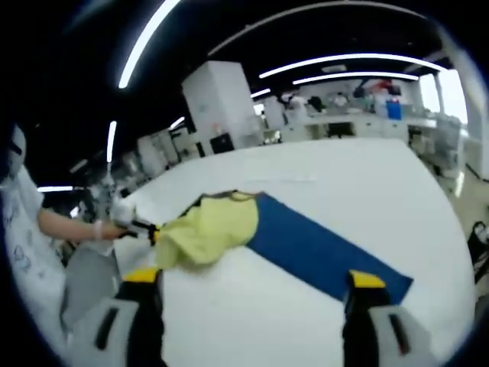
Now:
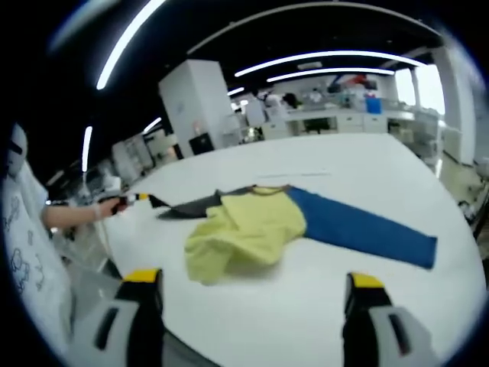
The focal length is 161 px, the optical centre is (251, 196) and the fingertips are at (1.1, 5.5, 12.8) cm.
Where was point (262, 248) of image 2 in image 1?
[198, 248]
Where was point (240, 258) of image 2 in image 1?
[184, 254]
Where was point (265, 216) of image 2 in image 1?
[223, 221]
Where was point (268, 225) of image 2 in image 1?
[217, 229]
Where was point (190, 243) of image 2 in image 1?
[155, 237]
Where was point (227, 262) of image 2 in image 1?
[175, 257]
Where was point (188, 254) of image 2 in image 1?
[153, 246]
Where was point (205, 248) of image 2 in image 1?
[162, 242]
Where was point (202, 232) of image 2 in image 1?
[166, 228]
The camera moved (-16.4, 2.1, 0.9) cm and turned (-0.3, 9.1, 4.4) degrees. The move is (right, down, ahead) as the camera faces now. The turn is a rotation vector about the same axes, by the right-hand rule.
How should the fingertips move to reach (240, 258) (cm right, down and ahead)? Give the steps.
Same point in image 1: (184, 254)
Lens distortion: too large to triangulate
Depth by eye ≈ 28.4 cm
Right of the camera ≈ -2.1 cm
Down from the camera ≈ 11.6 cm
Offset = (right, down, depth) - fingertips = (-2.1, 11.6, 28.4) - (1.1, 5.5, 12.8) = (-3.2, 6.1, 15.6) cm
Is that point where the fingertips would close? no
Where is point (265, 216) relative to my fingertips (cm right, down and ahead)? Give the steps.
Same point in image 1: (223, 221)
Lens distortion: small
With the camera's turn undone = (223, 221) rotated by (0.3, -9.1, -4.4) degrees = (198, 224)
Disparity in x = 198 - 265 = -67 px
Pixels from centre = 198 - 251 = -53 px
Depth = (focal length · move right - pixels from centre · move ahead) / disparity = (161 · (-16.4) - (-53) · 0.9) / (-67) = (-2640.4 - (-47.7)) / (-67) = -2592.7 / (-67) = 38.7 cm
Right of the camera = (x - centre x) · depth / focal length = (265 - 251) · 38.7 / 161 = 3.4 cm
Down from the camera = (y - centre y) · depth / focal length = (216 - 196) · 38.7 / 161 = 4.8 cm
Offset = (right, down, depth) - fingertips = (3.4, 4.8, 38.7) - (1.1, 5.5, 12.8) = (2.3, -0.7, 25.9) cm
Is that point where the fingertips would close? no
